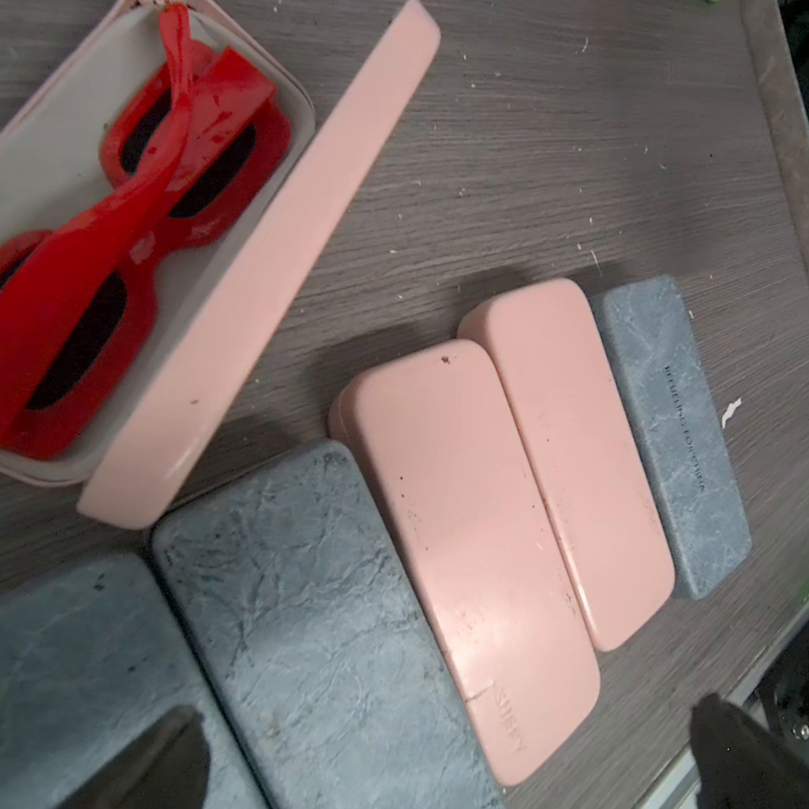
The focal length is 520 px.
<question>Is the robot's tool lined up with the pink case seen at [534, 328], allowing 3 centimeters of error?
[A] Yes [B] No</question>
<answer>[B] No</answer>
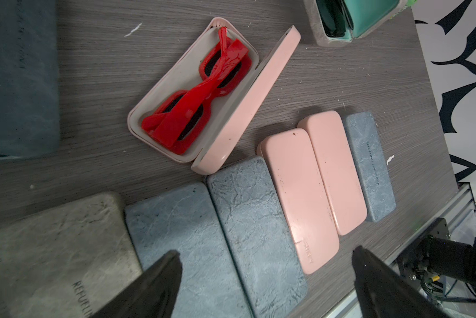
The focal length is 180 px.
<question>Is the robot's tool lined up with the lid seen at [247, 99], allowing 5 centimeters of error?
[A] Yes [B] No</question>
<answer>[B] No</answer>
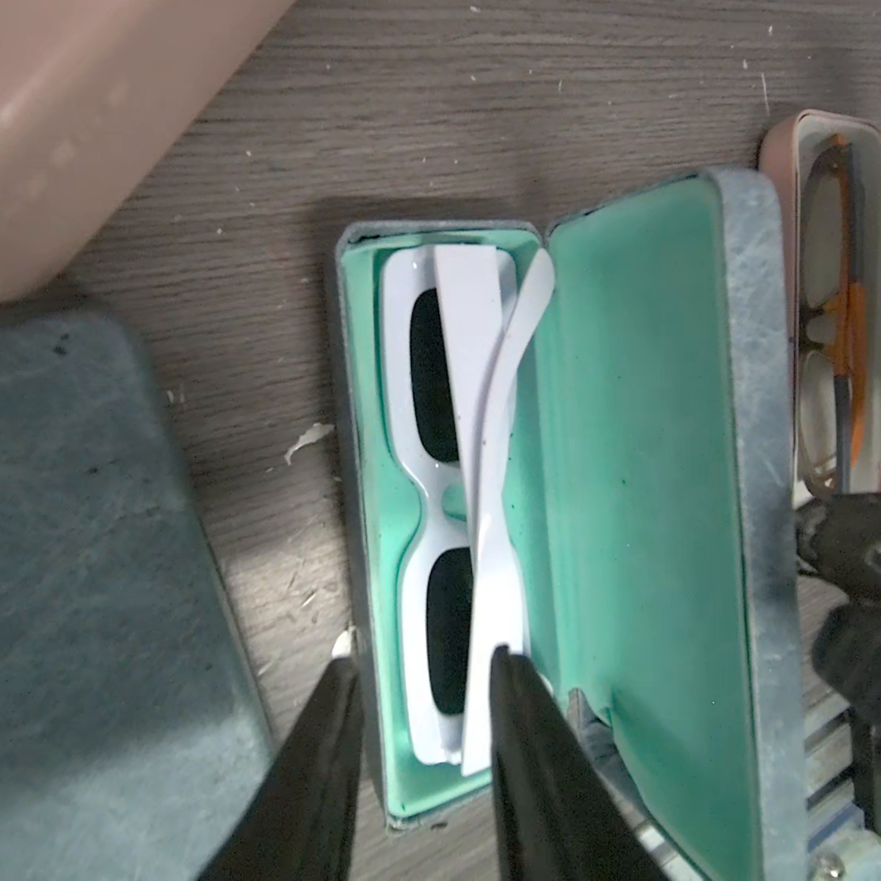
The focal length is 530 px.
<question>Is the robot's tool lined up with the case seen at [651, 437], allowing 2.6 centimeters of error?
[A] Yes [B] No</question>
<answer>[B] No</answer>
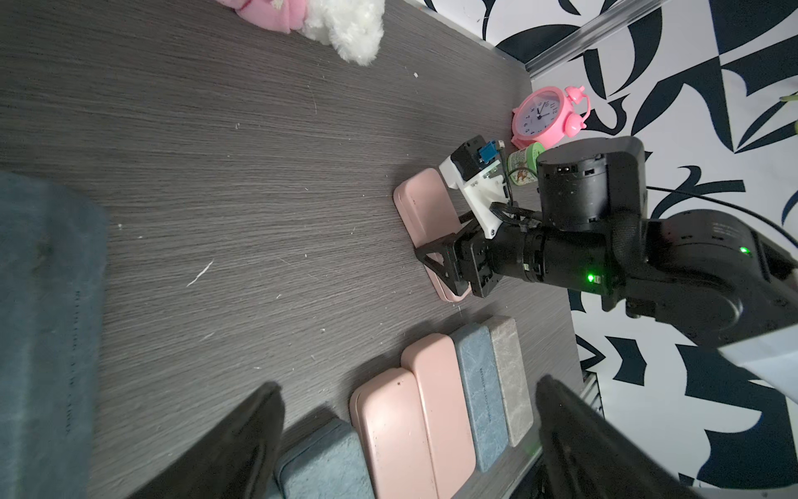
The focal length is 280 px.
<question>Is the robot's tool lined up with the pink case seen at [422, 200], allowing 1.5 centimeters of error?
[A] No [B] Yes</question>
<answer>[A] No</answer>
